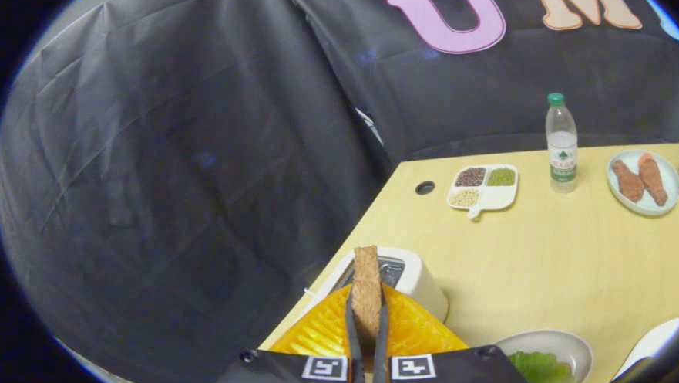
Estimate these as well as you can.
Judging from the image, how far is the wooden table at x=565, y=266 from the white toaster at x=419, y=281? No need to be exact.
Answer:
10 inches
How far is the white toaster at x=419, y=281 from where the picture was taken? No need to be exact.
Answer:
10 inches
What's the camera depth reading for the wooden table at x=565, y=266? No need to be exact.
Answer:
10 inches
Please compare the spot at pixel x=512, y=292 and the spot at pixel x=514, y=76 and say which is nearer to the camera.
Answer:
the spot at pixel x=512, y=292
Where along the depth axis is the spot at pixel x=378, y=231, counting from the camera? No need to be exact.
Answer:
23 inches
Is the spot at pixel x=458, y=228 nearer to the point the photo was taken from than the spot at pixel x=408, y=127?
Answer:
yes
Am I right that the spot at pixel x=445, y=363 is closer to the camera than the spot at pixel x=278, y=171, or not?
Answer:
yes
